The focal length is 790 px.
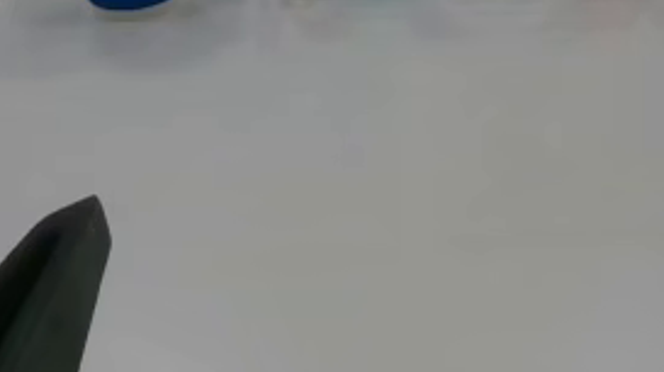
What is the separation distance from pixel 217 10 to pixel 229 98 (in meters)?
0.103

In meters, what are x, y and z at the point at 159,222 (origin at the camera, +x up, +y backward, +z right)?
(-0.017, -0.349, -0.076)

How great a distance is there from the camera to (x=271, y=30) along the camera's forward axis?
0.482 m

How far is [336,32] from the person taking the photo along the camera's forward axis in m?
0.477

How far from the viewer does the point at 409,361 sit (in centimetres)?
28.2

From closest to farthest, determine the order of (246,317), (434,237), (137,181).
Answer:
(246,317)
(434,237)
(137,181)

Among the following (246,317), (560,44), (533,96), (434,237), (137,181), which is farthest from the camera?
(560,44)

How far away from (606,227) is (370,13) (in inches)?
8.82

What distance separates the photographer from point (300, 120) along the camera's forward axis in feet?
1.337

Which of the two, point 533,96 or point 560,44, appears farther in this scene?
point 560,44

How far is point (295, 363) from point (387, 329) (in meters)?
0.038

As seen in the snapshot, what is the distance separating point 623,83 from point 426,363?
223 millimetres

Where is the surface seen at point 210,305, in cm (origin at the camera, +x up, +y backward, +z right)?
(-4.7, -30.8, -4.8)

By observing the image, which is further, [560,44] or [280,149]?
[560,44]

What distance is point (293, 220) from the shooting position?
0.347 meters

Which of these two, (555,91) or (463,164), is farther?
(555,91)

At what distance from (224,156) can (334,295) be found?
10.8 centimetres

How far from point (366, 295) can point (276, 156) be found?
10.2cm

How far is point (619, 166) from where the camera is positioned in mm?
368

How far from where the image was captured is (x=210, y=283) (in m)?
0.318

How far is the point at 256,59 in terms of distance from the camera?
0.457m

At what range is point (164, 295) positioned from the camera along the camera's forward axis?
31.3 cm

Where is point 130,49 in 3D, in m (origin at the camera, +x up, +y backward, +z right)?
(0.079, -0.471, -0.118)
